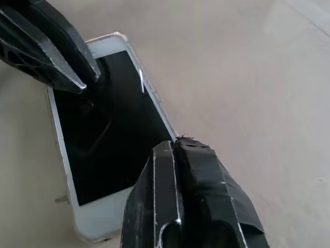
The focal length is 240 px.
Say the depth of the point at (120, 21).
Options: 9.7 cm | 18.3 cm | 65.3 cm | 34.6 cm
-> 18.3 cm
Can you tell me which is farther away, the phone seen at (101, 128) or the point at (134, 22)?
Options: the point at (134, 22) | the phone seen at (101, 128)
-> the point at (134, 22)
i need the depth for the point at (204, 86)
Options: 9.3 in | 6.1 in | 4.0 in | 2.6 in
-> 6.1 in
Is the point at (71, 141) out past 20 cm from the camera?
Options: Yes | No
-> No
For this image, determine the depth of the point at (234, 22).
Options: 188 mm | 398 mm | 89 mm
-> 188 mm
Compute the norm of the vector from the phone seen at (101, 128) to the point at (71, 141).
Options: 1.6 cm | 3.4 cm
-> 1.6 cm
